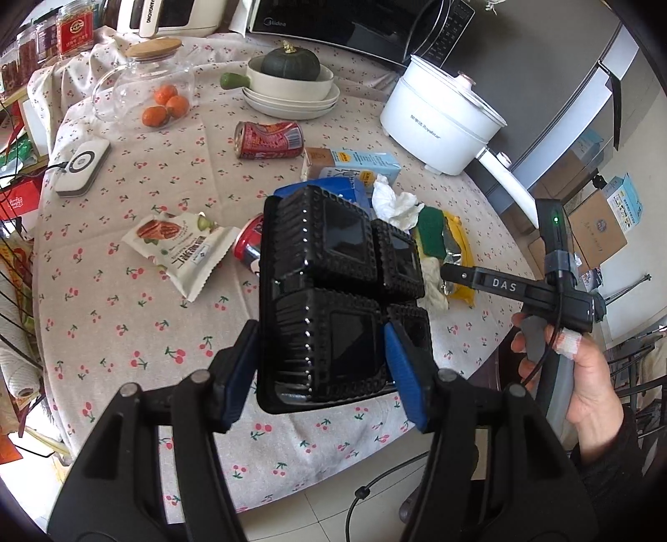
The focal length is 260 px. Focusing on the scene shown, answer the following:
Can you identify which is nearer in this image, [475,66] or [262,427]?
[262,427]

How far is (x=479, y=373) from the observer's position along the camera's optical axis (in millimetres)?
327

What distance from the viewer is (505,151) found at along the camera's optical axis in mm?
506

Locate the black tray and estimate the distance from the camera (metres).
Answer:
[334, 292], 0.104 metres

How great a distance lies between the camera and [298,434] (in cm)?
17.4

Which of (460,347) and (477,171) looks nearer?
(460,347)

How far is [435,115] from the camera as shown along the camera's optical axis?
1.174 ft

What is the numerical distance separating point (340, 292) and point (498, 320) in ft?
1.06

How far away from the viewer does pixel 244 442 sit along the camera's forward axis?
0.16 m

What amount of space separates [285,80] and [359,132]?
0.574 ft

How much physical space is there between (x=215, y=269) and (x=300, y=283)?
15.0 centimetres

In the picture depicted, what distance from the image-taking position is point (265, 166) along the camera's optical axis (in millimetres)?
306

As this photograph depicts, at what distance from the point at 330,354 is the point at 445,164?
0.47 m

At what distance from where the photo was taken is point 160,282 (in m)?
0.20

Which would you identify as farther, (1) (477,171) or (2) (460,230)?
(1) (477,171)

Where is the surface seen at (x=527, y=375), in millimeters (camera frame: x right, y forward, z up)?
(190, 162, -105)

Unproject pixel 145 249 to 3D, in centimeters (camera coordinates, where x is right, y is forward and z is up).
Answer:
(-15.6, 18.7, 1.1)

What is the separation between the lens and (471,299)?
11.37 inches
